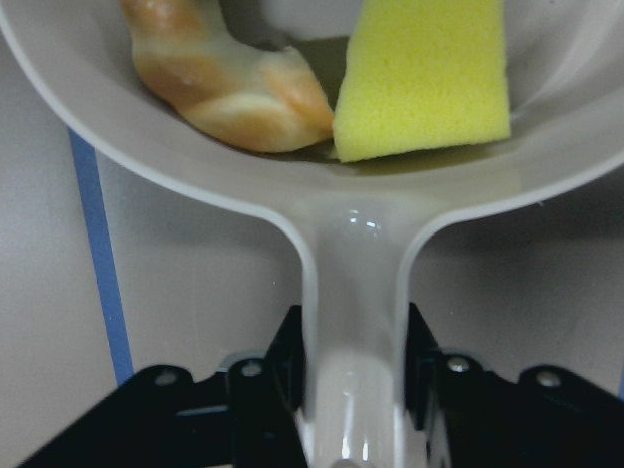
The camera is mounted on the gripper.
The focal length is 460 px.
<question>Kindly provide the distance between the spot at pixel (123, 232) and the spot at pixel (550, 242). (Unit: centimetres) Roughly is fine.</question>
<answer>about 19 centimetres</answer>
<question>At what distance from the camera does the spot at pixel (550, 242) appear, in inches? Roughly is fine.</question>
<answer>about 8 inches</answer>
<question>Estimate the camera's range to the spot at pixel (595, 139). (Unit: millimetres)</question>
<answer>about 131 millimetres</answer>
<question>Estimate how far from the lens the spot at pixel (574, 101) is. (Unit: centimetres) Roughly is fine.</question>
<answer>about 15 centimetres</answer>
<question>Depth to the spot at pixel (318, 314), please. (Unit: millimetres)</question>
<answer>about 132 millimetres</answer>
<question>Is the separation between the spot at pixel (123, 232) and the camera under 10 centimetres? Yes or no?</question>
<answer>no</answer>
